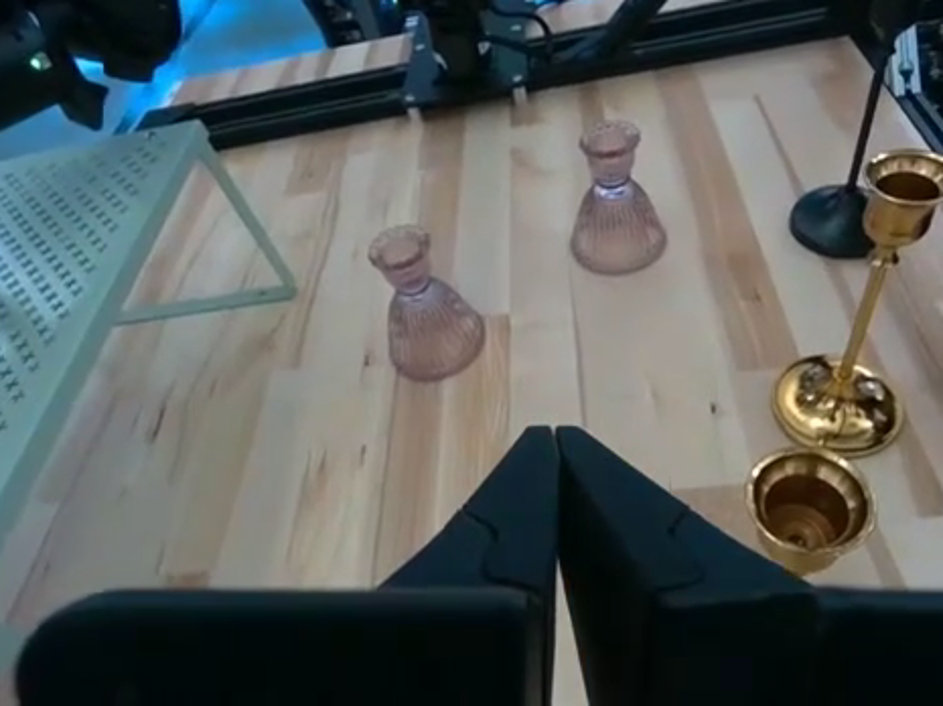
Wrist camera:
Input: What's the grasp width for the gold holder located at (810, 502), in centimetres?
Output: 3 centimetres
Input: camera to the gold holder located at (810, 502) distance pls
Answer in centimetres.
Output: 19 centimetres
